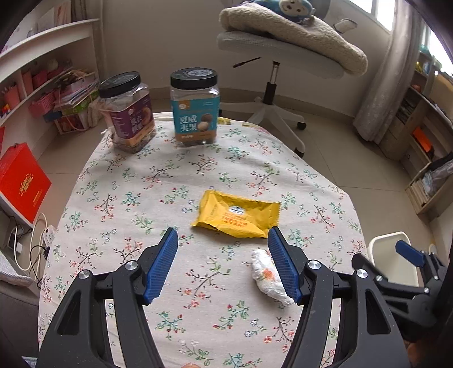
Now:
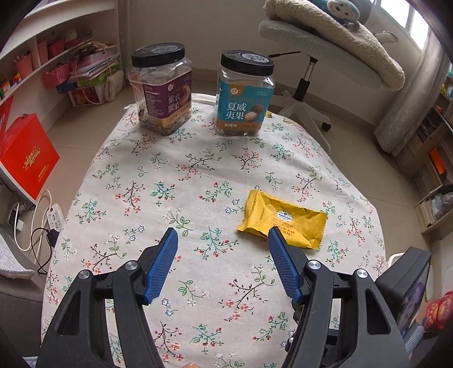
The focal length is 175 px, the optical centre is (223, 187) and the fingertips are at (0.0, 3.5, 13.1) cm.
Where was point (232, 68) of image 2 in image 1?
[179, 87]
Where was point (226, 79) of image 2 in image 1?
[175, 97]
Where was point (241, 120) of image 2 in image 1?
[195, 130]
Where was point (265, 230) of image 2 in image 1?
[216, 223]
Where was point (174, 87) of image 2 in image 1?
[134, 111]
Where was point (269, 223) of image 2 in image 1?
[221, 217]
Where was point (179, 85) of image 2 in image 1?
[139, 108]
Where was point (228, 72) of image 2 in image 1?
[176, 91]
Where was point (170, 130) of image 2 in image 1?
[137, 148]
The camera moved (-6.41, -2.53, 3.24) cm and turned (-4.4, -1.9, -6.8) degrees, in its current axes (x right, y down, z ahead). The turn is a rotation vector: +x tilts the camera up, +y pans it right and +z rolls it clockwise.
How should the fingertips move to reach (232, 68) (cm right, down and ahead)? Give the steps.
In image 1: (179, 87)
Lens distortion: too large to triangulate
Estimated depth ≈ 22.8 cm
Right of the camera ≈ 1.5 cm
Down from the camera ≈ -18.6 cm
From the fingertips = (right, down, depth) − fingertips = (1.5, -18.6, 22.8) − (0.0, 3.5, 13.1) = (1.5, -22.1, 9.7) cm
Between the fingers? no
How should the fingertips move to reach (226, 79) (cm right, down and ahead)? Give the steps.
In image 1: (175, 97)
Lens distortion: too large to triangulate
Estimated depth ≈ 24.0 cm
Right of the camera ≈ 0.6 cm
Down from the camera ≈ -17.1 cm
From the fingertips = (right, down, depth) − fingertips = (0.6, -17.1, 24.0) − (0.0, 3.5, 13.1) = (0.6, -20.6, 10.9) cm
Between the fingers? no
